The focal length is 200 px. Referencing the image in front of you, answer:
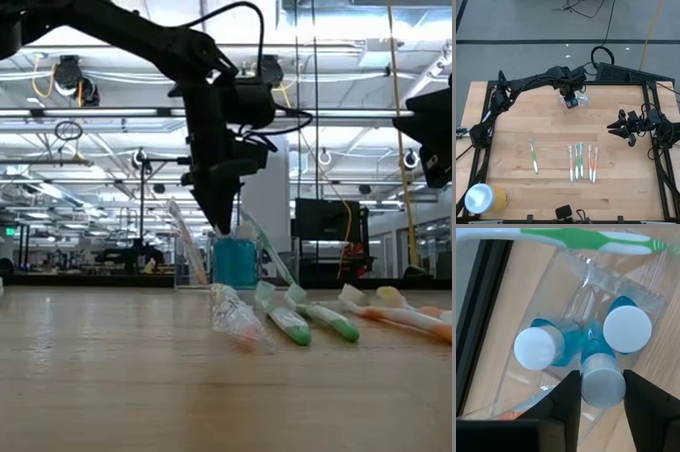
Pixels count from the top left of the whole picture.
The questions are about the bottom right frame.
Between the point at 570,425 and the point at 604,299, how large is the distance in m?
0.131

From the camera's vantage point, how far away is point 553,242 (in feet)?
0.300

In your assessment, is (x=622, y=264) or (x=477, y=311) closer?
(x=622, y=264)

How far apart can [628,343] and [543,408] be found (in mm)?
45

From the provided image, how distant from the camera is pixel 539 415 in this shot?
0.199 ft

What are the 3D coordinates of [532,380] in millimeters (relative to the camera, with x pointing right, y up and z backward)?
(-34, -40, -202)

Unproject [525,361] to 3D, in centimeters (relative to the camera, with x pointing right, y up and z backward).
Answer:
(-1.9, -1.0, -9.5)

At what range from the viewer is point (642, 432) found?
0.074 metres

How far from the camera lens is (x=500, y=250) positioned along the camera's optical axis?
0.185m

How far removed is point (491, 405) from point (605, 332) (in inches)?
6.89

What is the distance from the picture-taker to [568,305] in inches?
7.27

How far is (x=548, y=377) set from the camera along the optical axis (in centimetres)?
19.8

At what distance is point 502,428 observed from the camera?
1.41 inches

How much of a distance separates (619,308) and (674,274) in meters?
0.111

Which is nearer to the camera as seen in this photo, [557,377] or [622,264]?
[622,264]

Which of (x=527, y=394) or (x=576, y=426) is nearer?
(x=576, y=426)

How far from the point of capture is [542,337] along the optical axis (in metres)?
0.093
